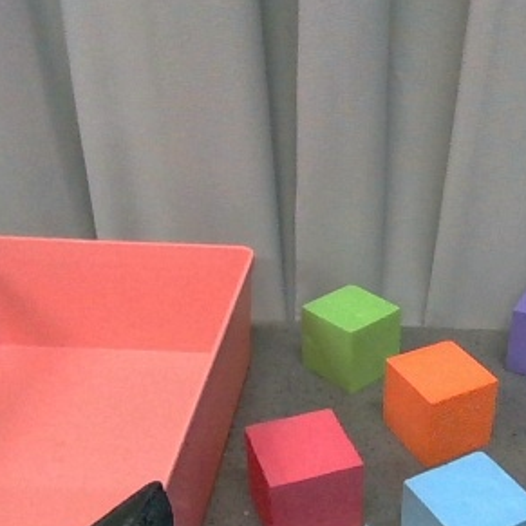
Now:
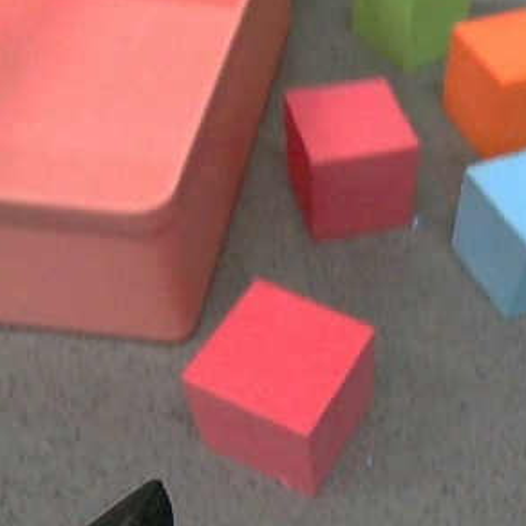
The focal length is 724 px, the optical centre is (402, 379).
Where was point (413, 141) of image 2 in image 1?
[357, 460]
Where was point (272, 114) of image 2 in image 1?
[234, 440]
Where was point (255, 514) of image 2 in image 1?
out of view
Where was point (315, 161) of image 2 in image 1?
[273, 484]
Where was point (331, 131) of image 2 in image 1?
[286, 456]
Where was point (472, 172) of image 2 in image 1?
[409, 483]
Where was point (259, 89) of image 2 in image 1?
[223, 423]
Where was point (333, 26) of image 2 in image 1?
[287, 360]
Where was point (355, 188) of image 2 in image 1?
[309, 505]
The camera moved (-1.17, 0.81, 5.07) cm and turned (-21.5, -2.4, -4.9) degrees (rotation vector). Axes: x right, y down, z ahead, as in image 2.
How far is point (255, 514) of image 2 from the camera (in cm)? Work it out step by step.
In image 1: out of view, so can't triangulate
Depth ≈ 31.8 cm
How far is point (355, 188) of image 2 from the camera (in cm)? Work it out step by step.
In image 1: (309, 505)
Lens distortion: small
Without the rotation = (309, 505) rotated by (21.5, 2.4, 4.9) degrees = (341, 223)
Disparity in y = 223 - 188 = 35 px
Pixels from centre = 223 - 379 = -156 px
Depth = (focal length * move down - pixels from centre * move ahead) / disparity = (724 * 0.81 - (-156) * 5.07) / 35 = (586.44 - (-790.92)) / 35 = 1377.36 / 35 = 39.4 cm
